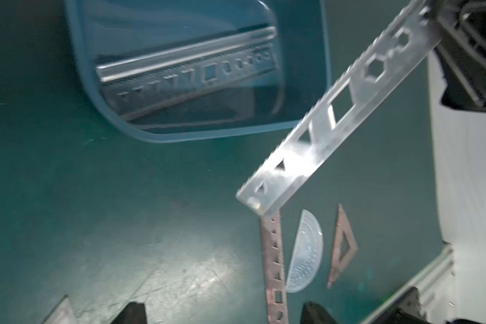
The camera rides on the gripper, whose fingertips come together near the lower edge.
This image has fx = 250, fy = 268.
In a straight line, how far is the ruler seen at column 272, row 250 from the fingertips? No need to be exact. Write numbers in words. twenty-four centimetres
